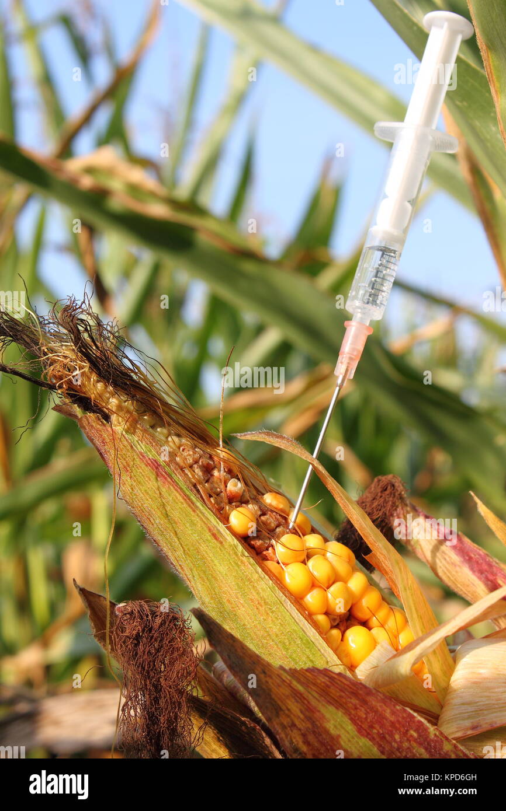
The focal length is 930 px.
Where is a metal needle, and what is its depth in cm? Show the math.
Location: (318, 447)
Endpoints: (290, 528), (343, 374)
Apparent span = sqrt((343 - 290)^2 + (528 - 374)^2) = 163 px
Physical span ≈ 4.1 cm
Depth = focal length * physical span / apparent span = 930 * 4.1 / 163 = 23.4 cm
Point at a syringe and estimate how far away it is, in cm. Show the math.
Location: (395, 198)
Endpoints: (294, 522), (452, 16)
Apparent span = sqrt((452 - 294)^2 + (522 - 16)^2) = 530 px
Physical span ≈ 14.0 cm
Depth = focal length * physical span / apparent span = 930 * 14.0 / 530 = 24.6 cm
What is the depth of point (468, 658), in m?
0.21
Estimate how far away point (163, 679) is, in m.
0.21
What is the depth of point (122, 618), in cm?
21.4
